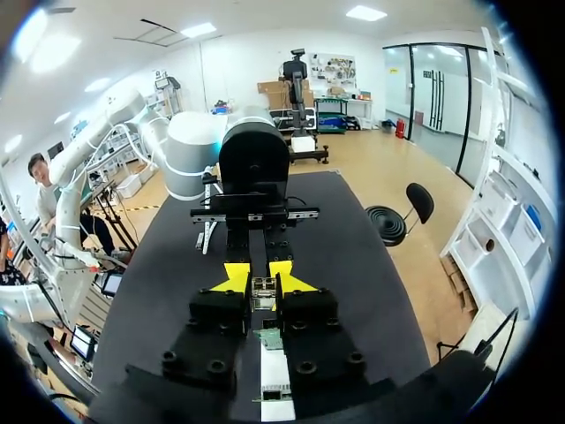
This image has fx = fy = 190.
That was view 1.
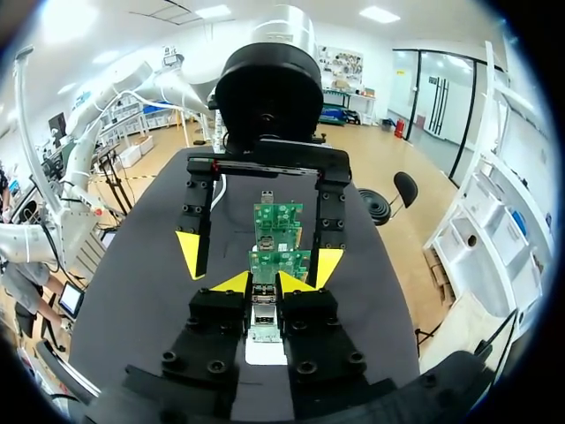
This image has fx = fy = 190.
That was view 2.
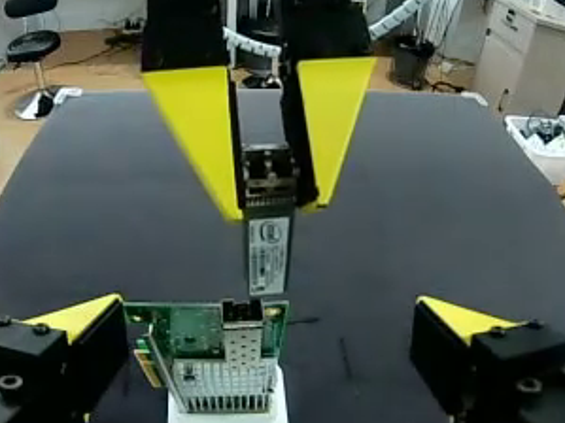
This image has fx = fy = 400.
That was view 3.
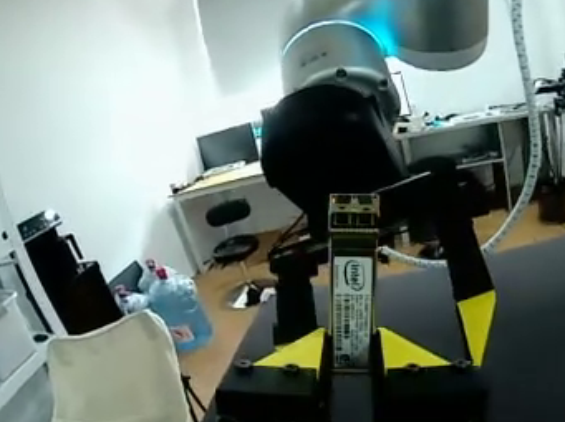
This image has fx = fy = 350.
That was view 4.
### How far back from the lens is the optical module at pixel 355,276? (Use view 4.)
about 0.104 meters

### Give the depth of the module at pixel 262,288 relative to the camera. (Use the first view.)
about 0.111 meters

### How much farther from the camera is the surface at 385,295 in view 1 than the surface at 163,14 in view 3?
0.167 meters

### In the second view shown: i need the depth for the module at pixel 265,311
about 0.124 meters

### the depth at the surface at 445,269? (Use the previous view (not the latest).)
about 0.355 meters

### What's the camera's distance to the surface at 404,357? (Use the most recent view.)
about 0.088 meters

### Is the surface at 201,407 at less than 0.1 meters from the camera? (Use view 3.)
nope

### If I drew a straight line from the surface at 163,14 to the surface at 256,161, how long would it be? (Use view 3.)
about 0.059 meters

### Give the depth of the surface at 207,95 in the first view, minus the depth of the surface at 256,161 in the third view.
2.756 meters

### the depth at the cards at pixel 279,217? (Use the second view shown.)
about 0.255 meters

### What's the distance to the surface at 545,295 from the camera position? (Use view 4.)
about 0.384 meters

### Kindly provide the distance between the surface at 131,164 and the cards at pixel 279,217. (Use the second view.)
about 3.202 meters

